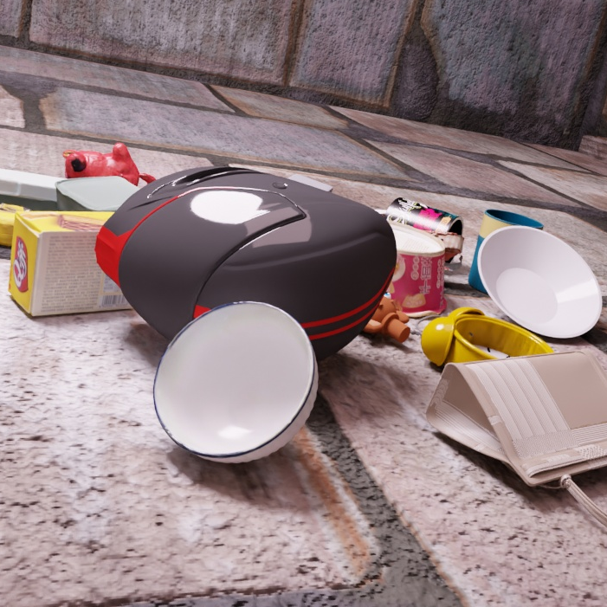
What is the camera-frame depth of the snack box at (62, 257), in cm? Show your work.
Opposite edges: (8, 290), (121, 290)
Actual size across the view ≈ 10.6 cm
Size in the image = 121 − 8 = 113 px
Focal length ≈ 790 px
Depth = focal length × actual size / size in the image = 790 × 10.6 / 113 = 74.1 cm
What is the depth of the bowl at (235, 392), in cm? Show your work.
Opposite edges: (153, 385), (317, 384)
Actual size across the view ≈ 11.9 cm
Size in the image = √((317 − 153)² + (385 − 384)²) = 164 px
Depth = focal length × actual size / size in the image = 790 × 11.9 / 164 = 57.3 cm
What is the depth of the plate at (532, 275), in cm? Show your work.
Opposite edges: (481, 282), (597, 282)
Actual size across the view ≈ 14.9 cm
Size in the image = 597 − 481 = 116 px
Depth = focal length × actual size / size in the image = 790 × 14.9 / 116 = 101.5 cm
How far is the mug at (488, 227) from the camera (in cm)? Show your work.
Opposite edges: (530, 217), (469, 284)
Actual size across the view ≈ 12.7 cm
Size in the image = √((530 − 469)² + (284 − 217)²) = 91 px
Depth = focal length × actual size / size in the image = 790 × 12.7 / 91 = 110.3 cm
